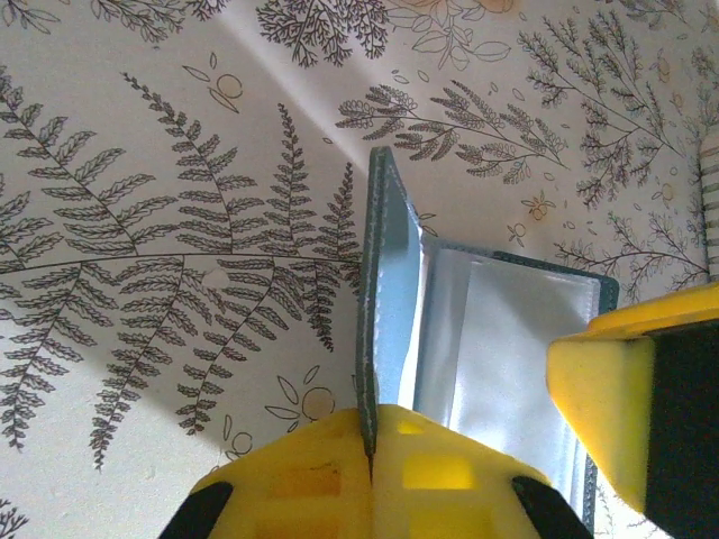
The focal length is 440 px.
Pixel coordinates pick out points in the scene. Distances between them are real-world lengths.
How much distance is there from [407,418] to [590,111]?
0.609 feet

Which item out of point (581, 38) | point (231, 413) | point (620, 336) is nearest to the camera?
point (620, 336)

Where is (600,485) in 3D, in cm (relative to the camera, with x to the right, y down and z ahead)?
(10.1, 9.2, 18.5)

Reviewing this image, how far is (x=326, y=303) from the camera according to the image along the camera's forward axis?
13.9cm

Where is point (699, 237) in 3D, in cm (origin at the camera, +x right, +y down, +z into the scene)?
(18.2, -1.8, 23.5)

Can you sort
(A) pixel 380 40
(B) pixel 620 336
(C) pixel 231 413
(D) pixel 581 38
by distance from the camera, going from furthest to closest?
(D) pixel 581 38 → (A) pixel 380 40 → (C) pixel 231 413 → (B) pixel 620 336

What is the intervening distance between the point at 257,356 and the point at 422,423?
0.206 ft

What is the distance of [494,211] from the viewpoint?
17.2 centimetres

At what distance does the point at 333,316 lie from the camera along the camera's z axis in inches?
5.48

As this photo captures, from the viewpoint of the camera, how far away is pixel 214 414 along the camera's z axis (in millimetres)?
122

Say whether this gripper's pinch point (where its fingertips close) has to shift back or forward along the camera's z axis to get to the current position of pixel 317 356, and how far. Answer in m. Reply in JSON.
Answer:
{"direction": "forward", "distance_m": 0.042}

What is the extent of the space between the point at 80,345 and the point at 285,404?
0.186ft

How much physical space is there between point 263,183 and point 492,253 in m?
0.085

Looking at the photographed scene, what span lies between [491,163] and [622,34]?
0.121 m

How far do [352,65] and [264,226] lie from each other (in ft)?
0.214

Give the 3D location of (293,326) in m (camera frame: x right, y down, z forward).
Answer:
(-0.021, 0.017, 0.133)

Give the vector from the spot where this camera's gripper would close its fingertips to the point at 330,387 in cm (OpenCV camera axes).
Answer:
(-1.2, 0.3, 4.3)

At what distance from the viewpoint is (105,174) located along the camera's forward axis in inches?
4.51

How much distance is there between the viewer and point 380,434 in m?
0.078

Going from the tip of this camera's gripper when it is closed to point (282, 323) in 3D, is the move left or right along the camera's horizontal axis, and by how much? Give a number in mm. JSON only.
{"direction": "left", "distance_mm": 26}

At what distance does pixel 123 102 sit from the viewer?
0.386 feet

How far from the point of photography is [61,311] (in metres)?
0.108

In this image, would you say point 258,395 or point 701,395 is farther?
point 258,395

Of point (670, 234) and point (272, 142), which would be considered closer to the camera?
point (272, 142)

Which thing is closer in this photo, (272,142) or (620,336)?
(620,336)

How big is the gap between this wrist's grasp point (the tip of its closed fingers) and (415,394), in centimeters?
5.2

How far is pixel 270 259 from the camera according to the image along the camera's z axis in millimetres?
132
